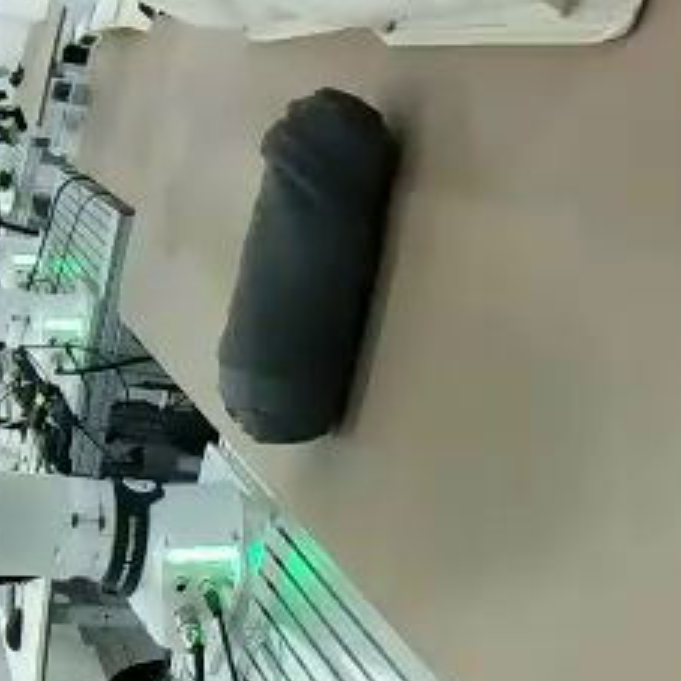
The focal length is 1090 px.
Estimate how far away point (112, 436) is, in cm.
223.5
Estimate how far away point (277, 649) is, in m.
1.072
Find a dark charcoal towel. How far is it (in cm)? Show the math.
Pixel: (301, 262)
Edges: (271, 442), (346, 93)
Apparent size = √((346 - 271)² + (442 - 93)²) = 357 px
Real size ≈ 21.2 cm
Distance from the camera = focal length × real size / apparent size = 1090 × 21.2 / 357 = 64.7 cm
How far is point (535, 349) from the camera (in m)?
0.503
